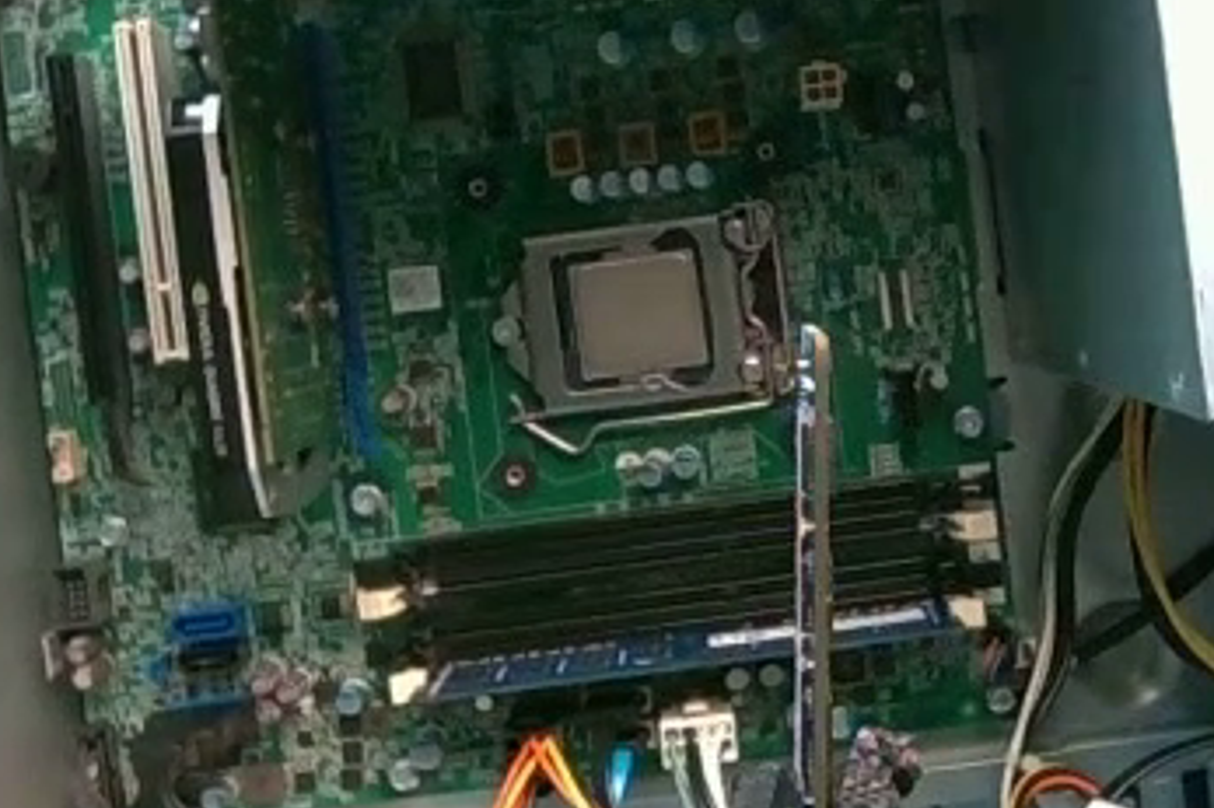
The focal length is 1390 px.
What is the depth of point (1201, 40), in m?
0.22
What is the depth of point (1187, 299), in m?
0.22
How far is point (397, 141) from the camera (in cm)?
36.0
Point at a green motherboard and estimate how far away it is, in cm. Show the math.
Pixel: (558, 169)
Endpoints: (37, 340), (973, 241)
Span in the image = sqrt((973 - 37)^2 + (340 - 241)^2) = 941 px
Physical span: about 24.4 cm
Distance from the camera = focal length * physical span / span in the image = 1390 * 24.4 / 941 = 36.0 cm
